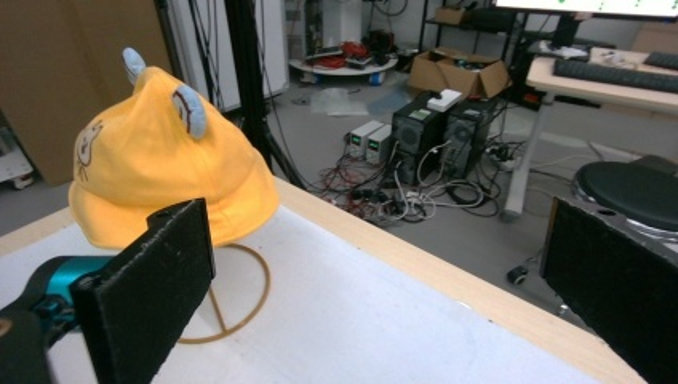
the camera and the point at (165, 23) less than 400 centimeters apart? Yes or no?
yes
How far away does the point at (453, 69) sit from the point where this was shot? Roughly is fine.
234 centimeters
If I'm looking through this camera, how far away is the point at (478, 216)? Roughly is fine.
156 centimeters
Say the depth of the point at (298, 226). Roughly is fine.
57 centimeters
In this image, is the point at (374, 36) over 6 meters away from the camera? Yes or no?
no
